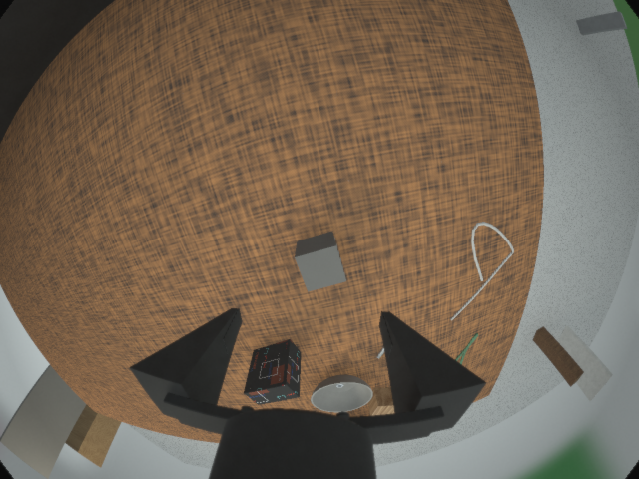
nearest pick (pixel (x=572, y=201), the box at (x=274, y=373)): The box at (x=274, y=373)
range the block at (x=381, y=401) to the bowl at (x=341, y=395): 8 centimetres
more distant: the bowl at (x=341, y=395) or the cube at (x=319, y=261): The bowl
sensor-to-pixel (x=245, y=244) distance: 31 centimetres
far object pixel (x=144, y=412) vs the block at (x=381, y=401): Pixel (x=144, y=412)
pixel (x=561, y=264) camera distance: 137 centimetres
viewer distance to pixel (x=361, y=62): 23 centimetres
